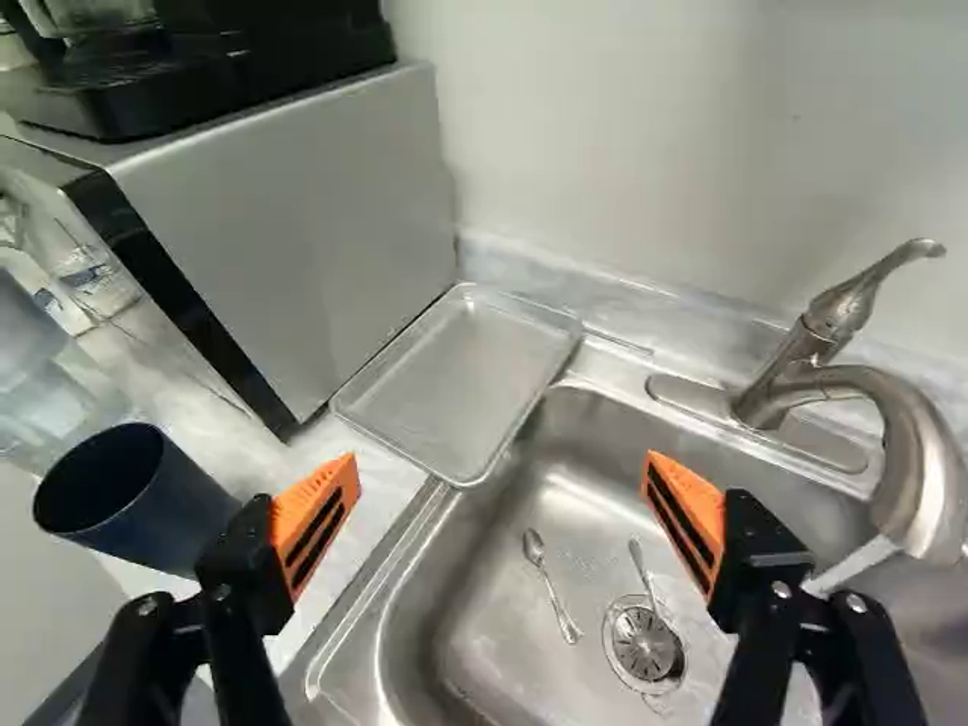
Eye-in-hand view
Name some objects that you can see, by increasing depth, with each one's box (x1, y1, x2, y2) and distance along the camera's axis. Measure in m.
dark blue cup: [33, 424, 240, 578]; 0.297 m
silver microwave: [0, 64, 455, 437]; 0.333 m
metal sink strainer: [603, 594, 687, 696]; 0.484 m
metal tray: [331, 283, 582, 487]; 0.505 m
stainless steel sink: [283, 339, 968, 726]; 0.513 m
metal spoon: [523, 528, 582, 644]; 0.557 m

